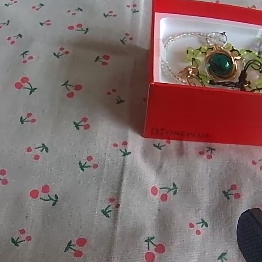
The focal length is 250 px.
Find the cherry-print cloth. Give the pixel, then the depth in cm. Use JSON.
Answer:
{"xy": [31, 92], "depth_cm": 21.9}

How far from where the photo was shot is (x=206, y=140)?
0.699 ft

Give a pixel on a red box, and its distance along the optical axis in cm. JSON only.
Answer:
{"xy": [254, 125], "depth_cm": 19.2}

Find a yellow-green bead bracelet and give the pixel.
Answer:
(248,56)

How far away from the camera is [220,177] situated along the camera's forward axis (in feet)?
0.661

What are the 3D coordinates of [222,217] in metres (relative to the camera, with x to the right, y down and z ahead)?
(0.061, 0.058, 0.188)

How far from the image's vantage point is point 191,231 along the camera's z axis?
0.596 ft

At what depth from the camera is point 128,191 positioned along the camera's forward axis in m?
0.192

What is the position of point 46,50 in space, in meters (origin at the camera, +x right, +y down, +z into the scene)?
(-0.072, -0.069, 0.242)

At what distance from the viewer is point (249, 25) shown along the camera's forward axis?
0.226 metres

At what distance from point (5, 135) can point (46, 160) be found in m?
0.038

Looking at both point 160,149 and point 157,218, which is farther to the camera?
point 160,149

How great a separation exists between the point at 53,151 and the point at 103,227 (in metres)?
0.062

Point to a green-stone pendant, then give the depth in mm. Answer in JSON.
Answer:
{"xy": [219, 64], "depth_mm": 193}

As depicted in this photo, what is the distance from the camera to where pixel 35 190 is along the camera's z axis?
18.7cm

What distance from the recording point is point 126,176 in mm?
196

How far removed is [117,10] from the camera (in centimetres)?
27.5

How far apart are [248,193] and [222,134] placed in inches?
1.79

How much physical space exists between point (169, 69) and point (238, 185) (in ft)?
0.308

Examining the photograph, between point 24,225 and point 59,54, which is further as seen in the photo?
point 59,54
